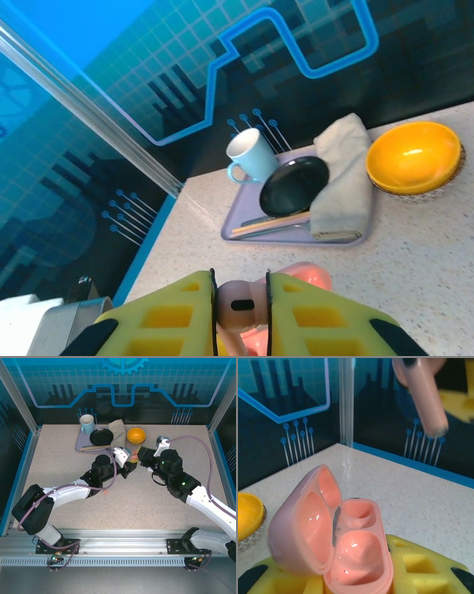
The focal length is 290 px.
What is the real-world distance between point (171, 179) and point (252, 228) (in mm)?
437

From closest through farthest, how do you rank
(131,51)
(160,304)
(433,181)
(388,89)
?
(160,304) < (433,181) < (388,89) < (131,51)

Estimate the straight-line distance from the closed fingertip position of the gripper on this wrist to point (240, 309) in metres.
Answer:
0.011

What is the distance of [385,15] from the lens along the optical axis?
42.0 cm

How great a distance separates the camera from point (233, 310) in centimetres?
8.3

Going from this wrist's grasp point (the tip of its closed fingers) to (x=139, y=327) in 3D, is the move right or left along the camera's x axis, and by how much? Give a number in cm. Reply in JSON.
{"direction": "left", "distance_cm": 2.2}

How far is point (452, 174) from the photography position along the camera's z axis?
0.344 m

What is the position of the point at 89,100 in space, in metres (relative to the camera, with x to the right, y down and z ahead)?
(-0.391, -0.212, 0.760)

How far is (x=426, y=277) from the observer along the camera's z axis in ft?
1.141

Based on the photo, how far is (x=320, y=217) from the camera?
1.464ft

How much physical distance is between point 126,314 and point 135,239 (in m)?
0.815

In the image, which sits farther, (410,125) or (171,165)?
(171,165)

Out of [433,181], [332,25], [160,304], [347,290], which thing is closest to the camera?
[160,304]

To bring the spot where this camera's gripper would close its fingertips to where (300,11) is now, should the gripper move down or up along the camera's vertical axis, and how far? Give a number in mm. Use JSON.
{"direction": "up", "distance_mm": 300}

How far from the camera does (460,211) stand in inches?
14.64

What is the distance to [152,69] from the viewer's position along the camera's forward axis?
625 mm

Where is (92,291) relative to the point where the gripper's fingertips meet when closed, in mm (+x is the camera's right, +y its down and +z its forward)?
(-67, 15, 37)

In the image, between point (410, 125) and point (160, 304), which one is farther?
point (410, 125)

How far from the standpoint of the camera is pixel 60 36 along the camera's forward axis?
2.073ft

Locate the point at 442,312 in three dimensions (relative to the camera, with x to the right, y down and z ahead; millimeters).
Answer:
(226, 145, 317)

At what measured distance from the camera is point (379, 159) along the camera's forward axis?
423mm

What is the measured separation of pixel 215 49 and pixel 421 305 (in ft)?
1.685

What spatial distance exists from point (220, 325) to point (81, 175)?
0.770m

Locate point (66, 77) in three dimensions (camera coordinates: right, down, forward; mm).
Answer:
(-432, -258, 722)

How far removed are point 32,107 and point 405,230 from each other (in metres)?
0.812

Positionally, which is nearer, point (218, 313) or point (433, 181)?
point (218, 313)

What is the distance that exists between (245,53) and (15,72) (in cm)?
54.7
